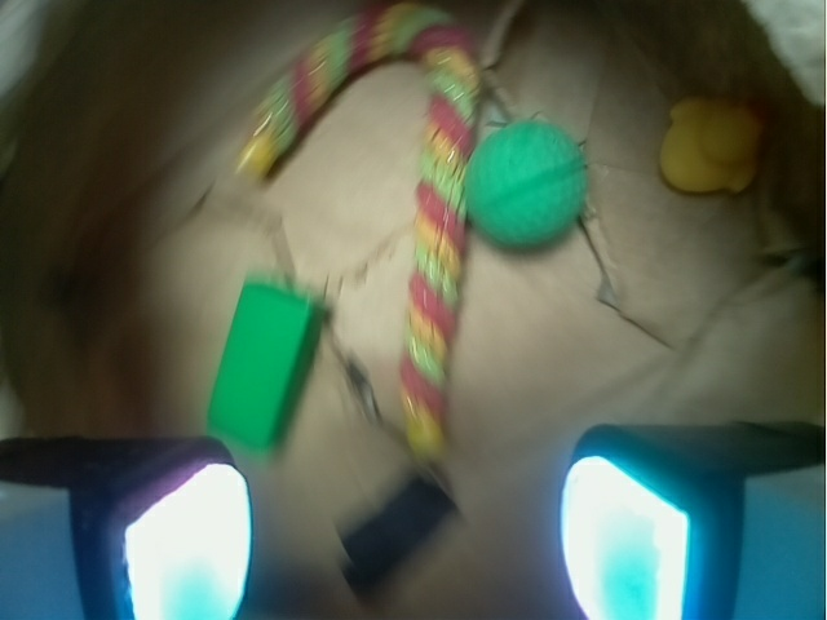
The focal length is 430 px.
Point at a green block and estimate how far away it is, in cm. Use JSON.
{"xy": [264, 366], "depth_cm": 16.5}
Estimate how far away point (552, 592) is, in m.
0.16
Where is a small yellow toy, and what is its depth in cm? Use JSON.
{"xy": [708, 142], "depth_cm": 13.3}
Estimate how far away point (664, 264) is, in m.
0.15
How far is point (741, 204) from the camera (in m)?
0.14
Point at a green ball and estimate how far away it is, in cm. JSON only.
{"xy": [525, 185], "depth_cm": 12.6}
